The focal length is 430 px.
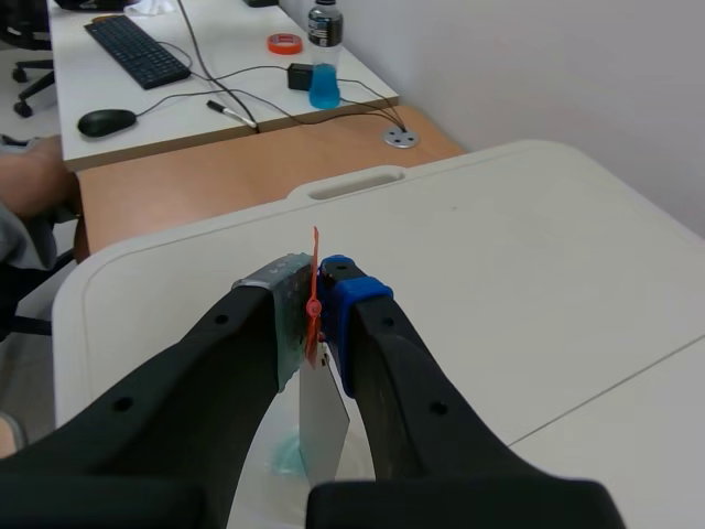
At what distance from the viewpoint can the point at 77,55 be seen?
1.03 meters

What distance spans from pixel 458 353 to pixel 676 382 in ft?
0.52

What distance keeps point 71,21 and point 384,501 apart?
60.46 inches

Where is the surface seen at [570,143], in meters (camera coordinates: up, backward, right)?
(0.183, -0.662, 0.328)

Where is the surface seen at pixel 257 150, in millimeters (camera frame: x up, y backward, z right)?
(215, -831, -196)

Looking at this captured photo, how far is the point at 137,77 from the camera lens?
0.96 metres

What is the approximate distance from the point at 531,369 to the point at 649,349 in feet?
0.32

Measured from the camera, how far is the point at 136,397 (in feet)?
0.21

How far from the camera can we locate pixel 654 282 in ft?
1.21

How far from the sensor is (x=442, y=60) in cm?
85.8

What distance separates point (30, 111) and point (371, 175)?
2.38m

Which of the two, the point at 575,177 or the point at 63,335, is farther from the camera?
the point at 575,177

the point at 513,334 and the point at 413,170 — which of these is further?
the point at 413,170

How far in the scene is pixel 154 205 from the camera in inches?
28.02

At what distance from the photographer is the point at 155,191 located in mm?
736

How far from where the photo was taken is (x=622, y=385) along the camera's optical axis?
302 millimetres

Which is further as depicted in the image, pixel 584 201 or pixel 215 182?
pixel 215 182
